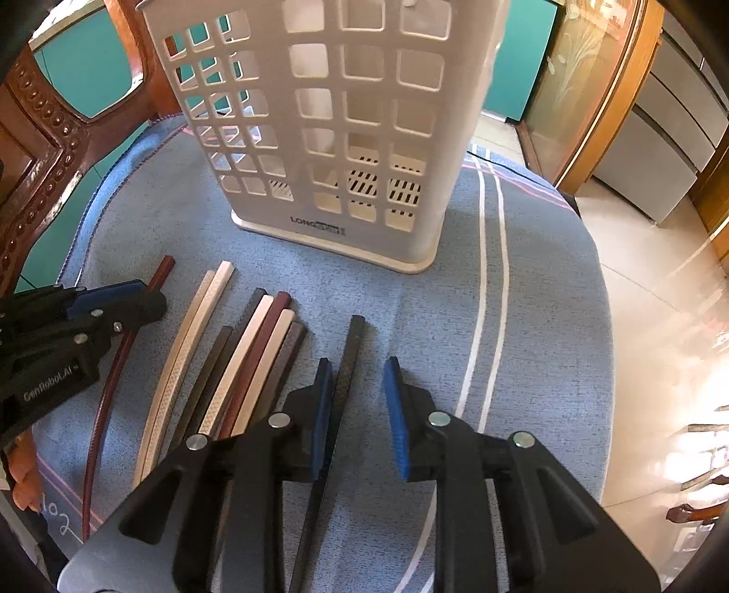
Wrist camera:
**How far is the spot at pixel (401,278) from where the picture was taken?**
About 14.5 cm

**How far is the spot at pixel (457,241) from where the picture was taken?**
About 15.5 cm

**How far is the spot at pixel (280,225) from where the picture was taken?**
About 15.3 cm

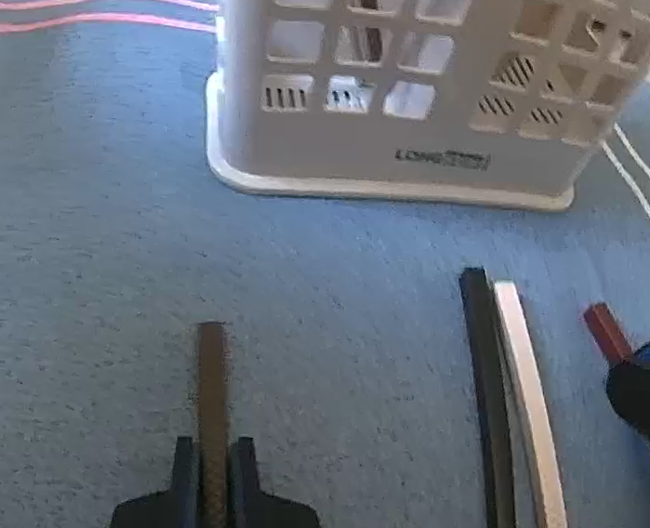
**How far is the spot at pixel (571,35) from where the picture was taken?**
About 13.7 cm

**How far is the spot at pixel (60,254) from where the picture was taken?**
About 14.0 cm

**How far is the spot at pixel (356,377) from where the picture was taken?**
About 14.0 cm

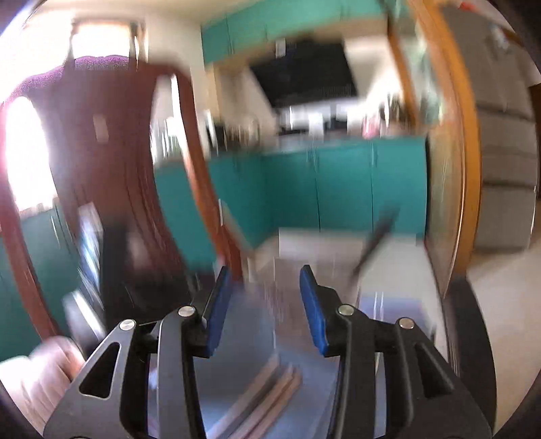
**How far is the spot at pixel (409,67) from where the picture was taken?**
About 94.4 cm

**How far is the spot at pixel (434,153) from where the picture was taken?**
About 90.7 cm

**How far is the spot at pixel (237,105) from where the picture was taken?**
About 202.8 cm

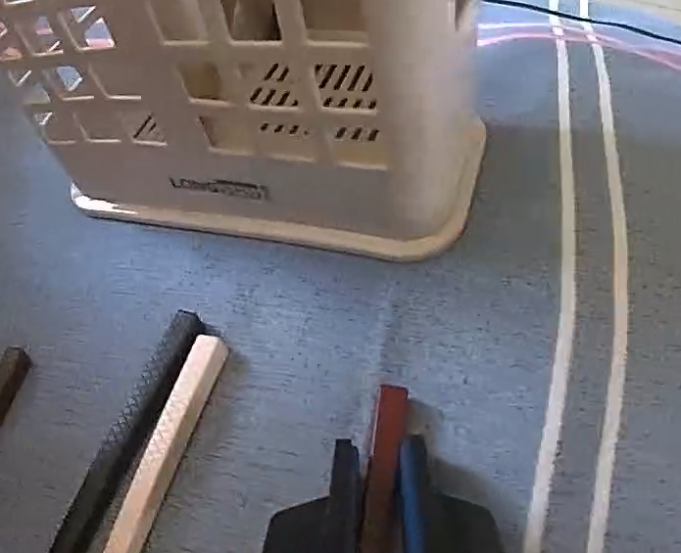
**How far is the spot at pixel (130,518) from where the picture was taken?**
About 12.0 cm

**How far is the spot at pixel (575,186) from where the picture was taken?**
About 15.5 cm

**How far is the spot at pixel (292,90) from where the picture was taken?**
About 12.3 cm

